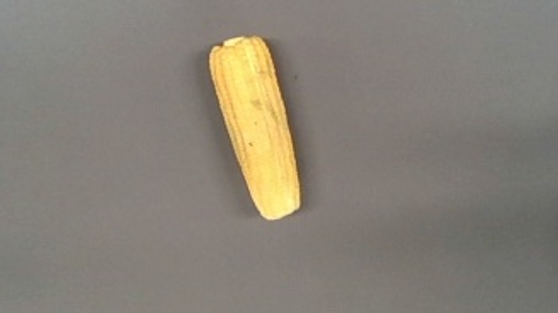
Length of the corn (longest side)? I need it in m. A rough figure will do. Number only. -> 0.16
